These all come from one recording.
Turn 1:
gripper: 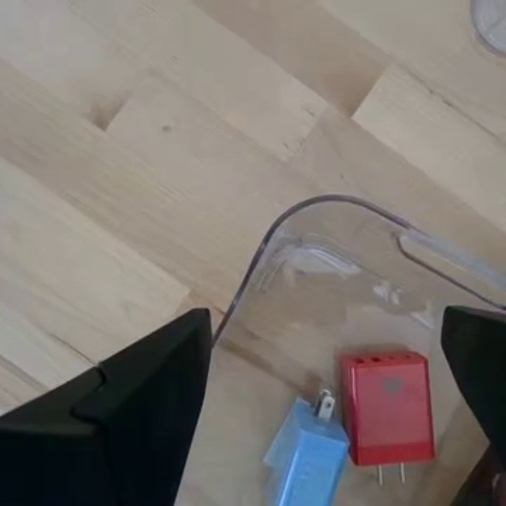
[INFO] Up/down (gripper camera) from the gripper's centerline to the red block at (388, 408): down
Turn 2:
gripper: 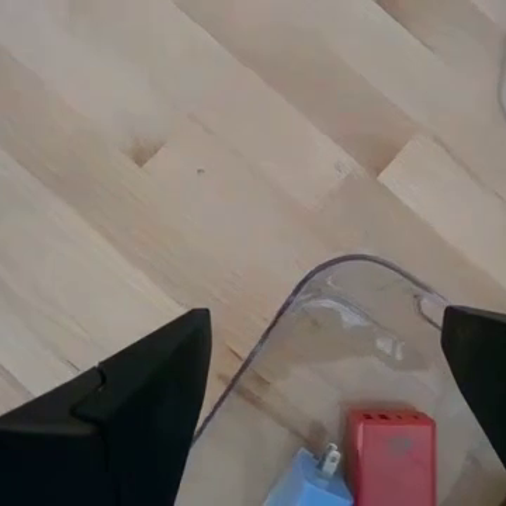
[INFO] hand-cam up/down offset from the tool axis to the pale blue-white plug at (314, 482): 13.5 cm down
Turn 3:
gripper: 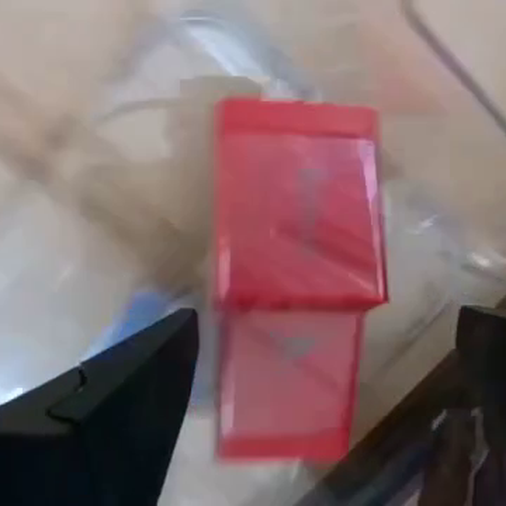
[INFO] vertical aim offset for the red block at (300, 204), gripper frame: 2.3 cm up
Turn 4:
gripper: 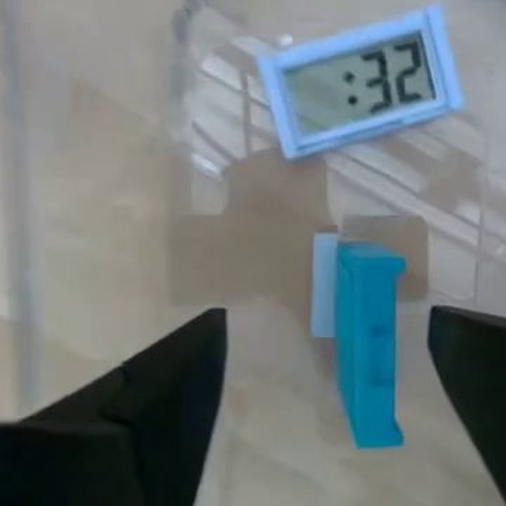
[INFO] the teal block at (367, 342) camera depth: 14.2 cm
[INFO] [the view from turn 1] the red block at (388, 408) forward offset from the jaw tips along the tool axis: 11.2 cm
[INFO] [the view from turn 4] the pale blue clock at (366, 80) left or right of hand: right
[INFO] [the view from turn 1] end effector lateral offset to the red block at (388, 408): 4.4 cm right
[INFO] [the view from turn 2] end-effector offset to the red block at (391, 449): 4.5 cm right, 13.6 cm down, 10.3 cm forward
